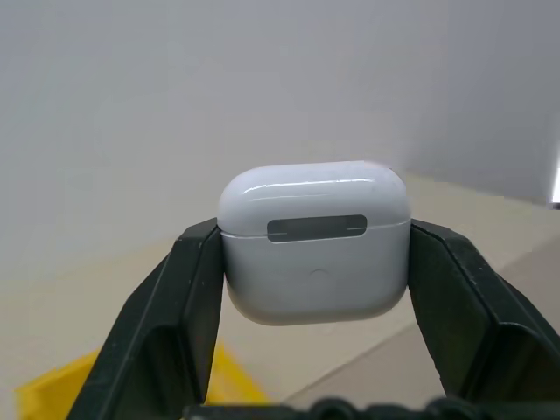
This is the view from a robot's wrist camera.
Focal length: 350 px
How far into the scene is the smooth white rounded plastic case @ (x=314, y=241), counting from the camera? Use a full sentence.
From where the picture was taken, the smooth white rounded plastic case @ (x=314, y=241) is about 8.6 cm away.
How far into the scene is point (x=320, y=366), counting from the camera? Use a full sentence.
From where the picture was taken, point (x=320, y=366) is about 32.2 cm away.
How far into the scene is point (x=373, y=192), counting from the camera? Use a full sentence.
From where the picture was taken, point (x=373, y=192) is about 8.3 cm away.
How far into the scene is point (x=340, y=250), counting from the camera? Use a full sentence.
From where the picture was taken, point (x=340, y=250) is about 8.7 cm away.
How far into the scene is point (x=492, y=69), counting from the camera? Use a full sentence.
From where the picture was taken, point (x=492, y=69) is about 83.1 cm away.
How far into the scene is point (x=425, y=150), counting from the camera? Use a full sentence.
From where the picture was taken, point (x=425, y=150) is about 90.5 cm away.
